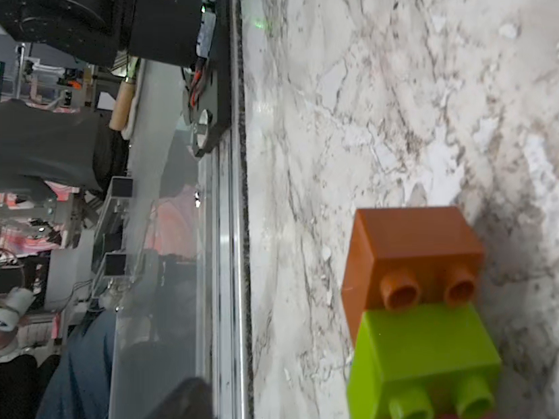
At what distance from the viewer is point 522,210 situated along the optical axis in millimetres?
112

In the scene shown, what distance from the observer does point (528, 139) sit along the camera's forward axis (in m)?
0.11

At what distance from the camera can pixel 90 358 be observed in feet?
3.29

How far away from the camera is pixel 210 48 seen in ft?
1.27

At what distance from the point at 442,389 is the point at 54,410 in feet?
3.46

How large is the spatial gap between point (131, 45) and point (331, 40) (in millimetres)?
217

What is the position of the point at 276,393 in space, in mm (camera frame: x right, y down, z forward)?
(2, 87, 256)

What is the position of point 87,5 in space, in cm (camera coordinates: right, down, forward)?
(-12.5, -13.1, 33.5)

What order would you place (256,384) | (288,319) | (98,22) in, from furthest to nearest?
1. (98,22)
2. (256,384)
3. (288,319)

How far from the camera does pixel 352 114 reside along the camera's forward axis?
7.76 inches

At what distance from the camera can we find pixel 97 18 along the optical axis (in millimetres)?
346

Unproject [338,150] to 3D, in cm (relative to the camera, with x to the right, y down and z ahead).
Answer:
(2.8, -2.6, 20.8)

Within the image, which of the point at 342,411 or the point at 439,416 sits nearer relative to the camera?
the point at 439,416

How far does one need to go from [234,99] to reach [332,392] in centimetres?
22.1

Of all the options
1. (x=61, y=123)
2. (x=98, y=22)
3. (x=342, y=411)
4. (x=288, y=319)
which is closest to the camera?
(x=342, y=411)

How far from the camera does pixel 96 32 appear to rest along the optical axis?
360 mm

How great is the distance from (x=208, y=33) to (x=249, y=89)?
79mm

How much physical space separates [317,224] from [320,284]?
2.6 centimetres

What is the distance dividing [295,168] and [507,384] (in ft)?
0.52

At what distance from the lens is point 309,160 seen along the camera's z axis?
0.775 feet

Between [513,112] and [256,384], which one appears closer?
[513,112]

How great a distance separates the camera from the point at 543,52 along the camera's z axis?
0.346 ft

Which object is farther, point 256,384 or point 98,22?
point 98,22
